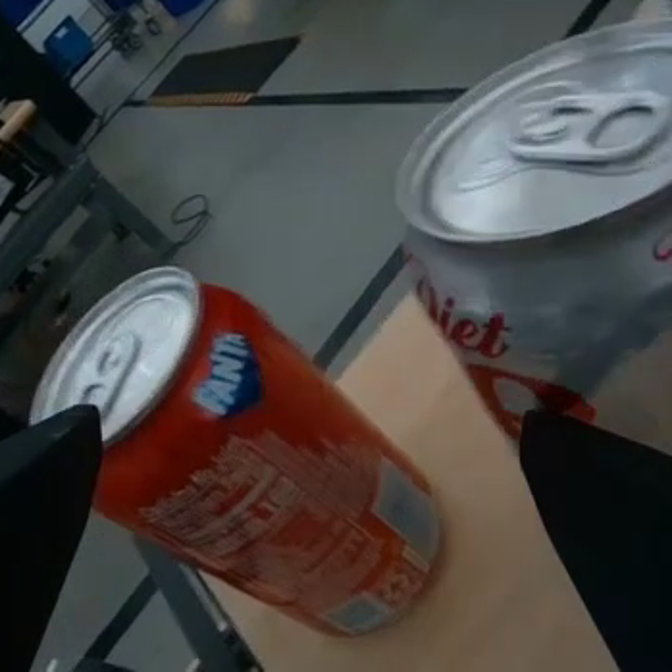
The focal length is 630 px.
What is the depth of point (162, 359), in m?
0.134
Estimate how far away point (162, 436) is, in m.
0.131
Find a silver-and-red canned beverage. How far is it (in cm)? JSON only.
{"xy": [615, 199], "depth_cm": 8.5}
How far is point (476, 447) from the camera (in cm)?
21.3
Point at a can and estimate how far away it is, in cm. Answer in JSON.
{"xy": [255, 478], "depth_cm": 14.1}
